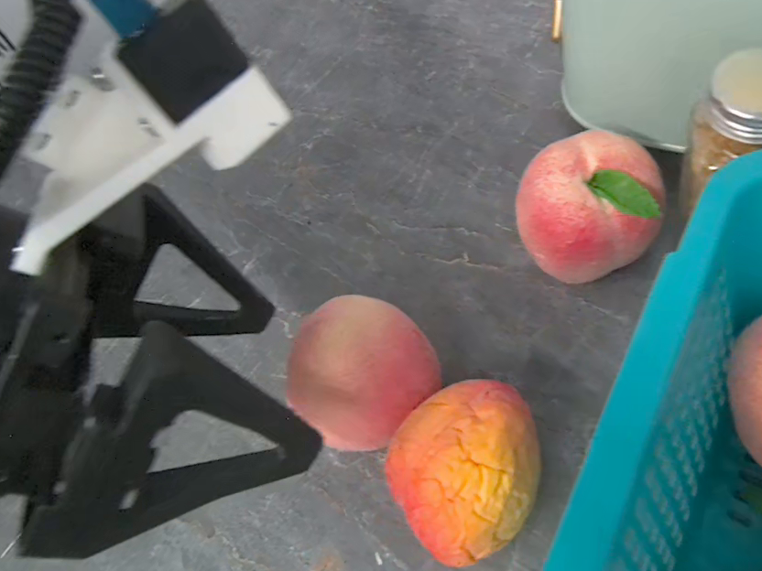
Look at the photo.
Splitting the picture with one vertical line so the green leaf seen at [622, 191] and the orange peach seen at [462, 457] land on different sides, which side gets the green leaf: left or right?
Right
To swap the places of the green leaf and the orange peach, which way in the image must the orange peach move, right or left?
Right
Suppose you tipped the photo onto its side so its top edge faced right. Which of the green leaf or the orange peach would sit nearer the left edge?
The orange peach
